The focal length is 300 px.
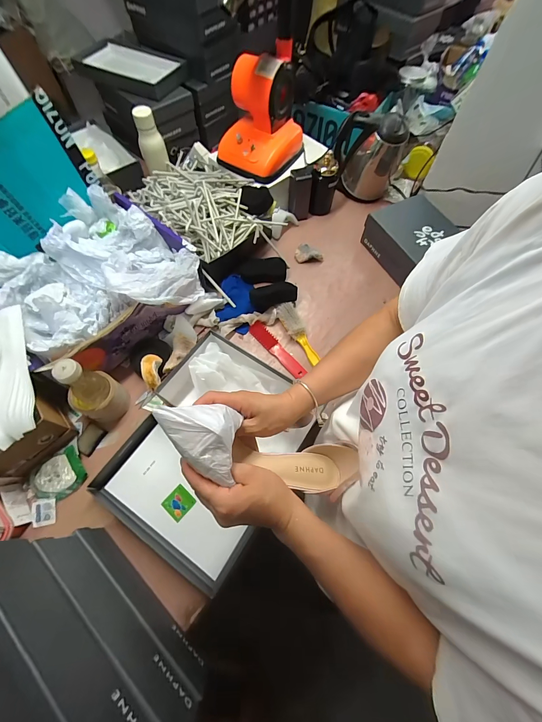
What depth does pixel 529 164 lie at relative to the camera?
72.7 centimetres

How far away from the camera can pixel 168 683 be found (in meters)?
0.38

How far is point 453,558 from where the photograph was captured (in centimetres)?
19.8

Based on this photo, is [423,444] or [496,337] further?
[423,444]

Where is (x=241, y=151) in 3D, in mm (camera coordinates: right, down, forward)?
(-77, -550, 786)

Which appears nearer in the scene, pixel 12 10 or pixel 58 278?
pixel 58 278

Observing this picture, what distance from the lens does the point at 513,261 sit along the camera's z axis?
220 mm

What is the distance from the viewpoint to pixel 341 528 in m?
0.38

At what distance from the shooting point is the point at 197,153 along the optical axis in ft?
3.04

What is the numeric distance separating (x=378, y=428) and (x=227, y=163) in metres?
0.84

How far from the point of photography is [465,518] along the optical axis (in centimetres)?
19.9

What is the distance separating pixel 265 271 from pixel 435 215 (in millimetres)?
469

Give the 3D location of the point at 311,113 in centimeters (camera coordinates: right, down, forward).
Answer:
(13.3, -80.5, 97.3)

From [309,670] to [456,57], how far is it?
7.202 feet

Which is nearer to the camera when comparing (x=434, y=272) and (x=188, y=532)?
(x=434, y=272)

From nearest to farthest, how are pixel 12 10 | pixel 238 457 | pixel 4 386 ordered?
pixel 238 457, pixel 4 386, pixel 12 10

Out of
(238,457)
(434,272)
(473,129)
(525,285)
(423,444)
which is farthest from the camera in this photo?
(473,129)

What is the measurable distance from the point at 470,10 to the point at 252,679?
3.02 m

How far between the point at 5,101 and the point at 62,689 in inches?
31.57

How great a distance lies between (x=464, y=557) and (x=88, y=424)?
2.254ft

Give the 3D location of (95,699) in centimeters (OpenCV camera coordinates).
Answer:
(-17.4, 33.6, 29.7)

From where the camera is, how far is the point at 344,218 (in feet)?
3.02

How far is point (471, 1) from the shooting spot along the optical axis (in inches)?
57.17
